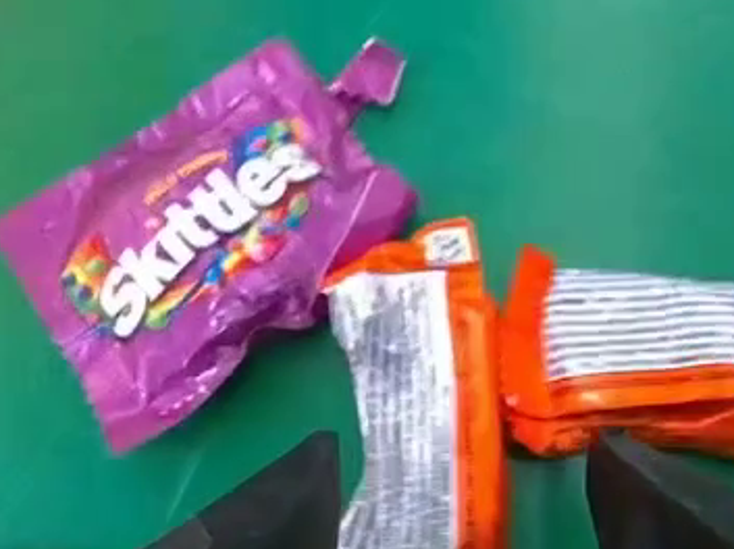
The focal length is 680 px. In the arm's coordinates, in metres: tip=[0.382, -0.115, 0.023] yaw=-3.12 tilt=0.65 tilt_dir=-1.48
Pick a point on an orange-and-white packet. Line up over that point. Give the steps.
Orange-and-white packet: pixel (410, 460)
Spot straight below the gripper: (465, 466)
Offset right in the image ≈ -0.010 m
Offset up in the image ≈ 0.001 m
Image right, in the arm's axes = (cos(yaw), sin(yaw)) = (cos(-3.12), sin(-3.12)) = (-1.000, -0.022)
Image up, in the arm's axes = (-sin(yaw), cos(yaw)) = (0.022, -1.000)
Move = offset right × image right + offset up × image up = -0.010 × (-1.000, -0.022) + 0.001 × (0.022, -1.000) = (0.010, -0.001) m
Target = tip + move = (0.382, -0.115) + (0.010, -0.001) = (0.392, -0.116) m
Length of the move = √(0.010² + (-0.001)²) = 0.010 m
Lined up before the move (within 0.02 m)? 0.010 < 0.02, so yes
